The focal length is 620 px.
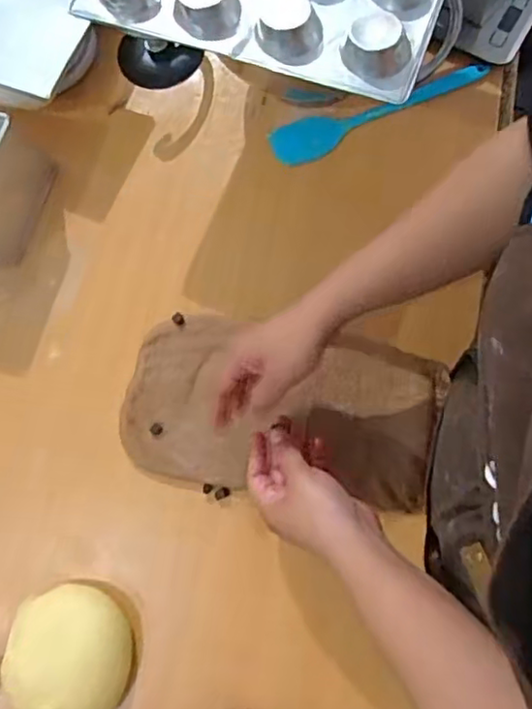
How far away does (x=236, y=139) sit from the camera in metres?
0.683

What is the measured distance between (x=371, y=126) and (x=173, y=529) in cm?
45.3

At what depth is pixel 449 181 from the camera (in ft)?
1.473

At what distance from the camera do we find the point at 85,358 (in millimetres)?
684

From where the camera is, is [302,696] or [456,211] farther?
[302,696]

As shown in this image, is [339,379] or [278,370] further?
[339,379]

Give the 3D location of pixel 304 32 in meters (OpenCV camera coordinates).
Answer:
(0.030, -0.258, 0.454)

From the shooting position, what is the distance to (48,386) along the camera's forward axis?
686mm

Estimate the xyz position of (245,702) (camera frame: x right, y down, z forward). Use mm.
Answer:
(-10, 280, 628)

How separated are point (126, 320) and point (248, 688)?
34.6 centimetres

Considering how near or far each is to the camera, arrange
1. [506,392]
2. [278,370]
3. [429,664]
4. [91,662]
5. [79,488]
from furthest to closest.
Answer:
[79,488] > [91,662] > [278,370] > [429,664] > [506,392]

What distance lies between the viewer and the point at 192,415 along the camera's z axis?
64.9 centimetres

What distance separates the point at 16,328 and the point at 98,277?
9.7 cm

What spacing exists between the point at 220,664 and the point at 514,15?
0.730 meters

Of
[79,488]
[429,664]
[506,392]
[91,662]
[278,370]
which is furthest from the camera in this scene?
[79,488]

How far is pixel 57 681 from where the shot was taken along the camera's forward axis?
23.81 inches

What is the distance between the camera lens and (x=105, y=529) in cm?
66.7

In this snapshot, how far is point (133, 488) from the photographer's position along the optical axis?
2.188 ft

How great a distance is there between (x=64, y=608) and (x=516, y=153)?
0.535 metres

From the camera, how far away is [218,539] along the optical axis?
0.656 m

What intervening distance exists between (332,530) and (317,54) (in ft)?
1.180

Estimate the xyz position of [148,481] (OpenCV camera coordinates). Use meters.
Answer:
(-0.107, 0.110, 0.666)

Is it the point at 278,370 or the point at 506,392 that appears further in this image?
the point at 278,370
